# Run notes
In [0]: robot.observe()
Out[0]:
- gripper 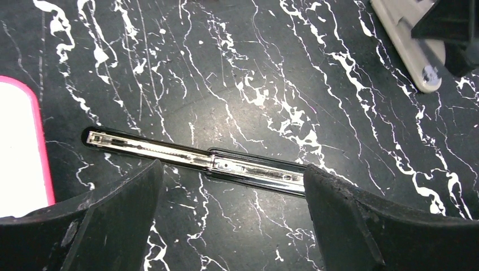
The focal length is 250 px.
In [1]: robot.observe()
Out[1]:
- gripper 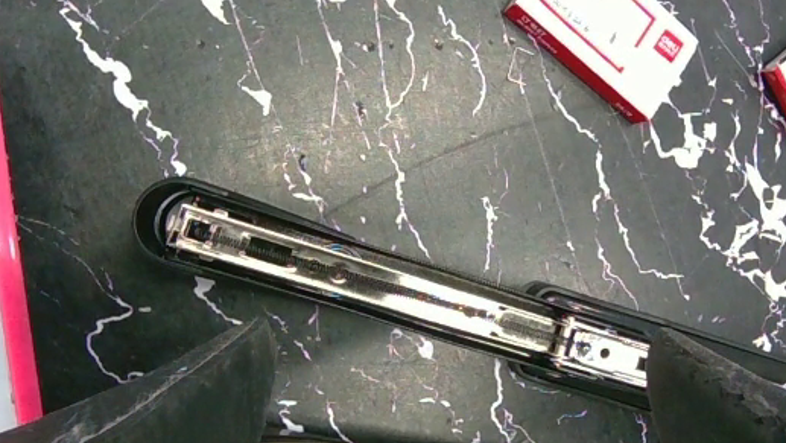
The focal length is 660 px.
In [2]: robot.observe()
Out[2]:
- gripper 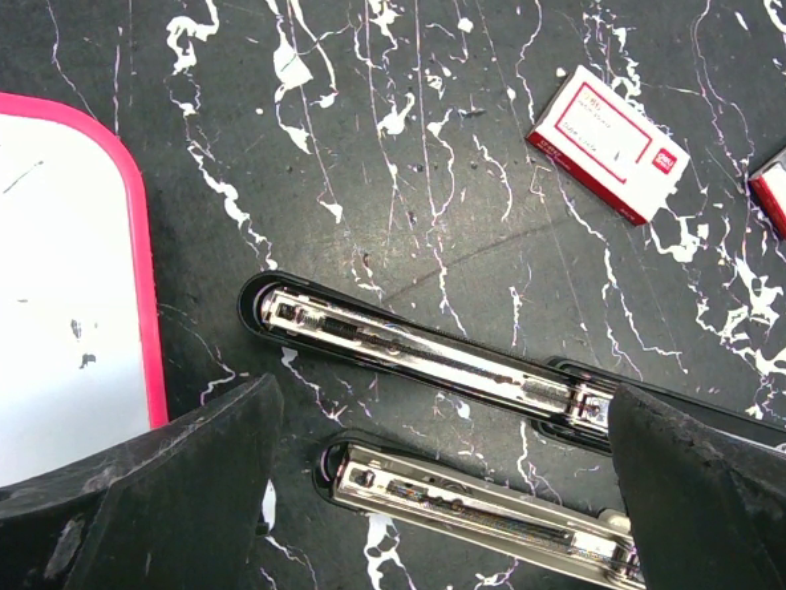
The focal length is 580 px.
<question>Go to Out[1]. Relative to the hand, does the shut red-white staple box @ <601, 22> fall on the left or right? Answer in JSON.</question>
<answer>{"value": "right"}</answer>
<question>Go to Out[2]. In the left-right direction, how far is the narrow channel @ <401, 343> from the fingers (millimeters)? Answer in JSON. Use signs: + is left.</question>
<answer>{"left_mm": 16}</answer>
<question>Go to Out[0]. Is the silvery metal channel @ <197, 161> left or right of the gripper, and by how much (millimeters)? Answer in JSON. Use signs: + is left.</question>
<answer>{"left_mm": 39}</answer>
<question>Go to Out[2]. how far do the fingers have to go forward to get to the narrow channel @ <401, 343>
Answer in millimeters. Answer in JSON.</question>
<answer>{"value_mm": 58}</answer>
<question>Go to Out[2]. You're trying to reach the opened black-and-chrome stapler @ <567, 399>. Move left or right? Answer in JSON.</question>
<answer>{"value": "right"}</answer>
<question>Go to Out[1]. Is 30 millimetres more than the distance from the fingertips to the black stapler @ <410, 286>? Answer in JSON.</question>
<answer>{"value": false}</answer>
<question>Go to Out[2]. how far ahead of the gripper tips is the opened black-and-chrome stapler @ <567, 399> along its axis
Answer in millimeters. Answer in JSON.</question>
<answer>{"value_mm": 49}</answer>
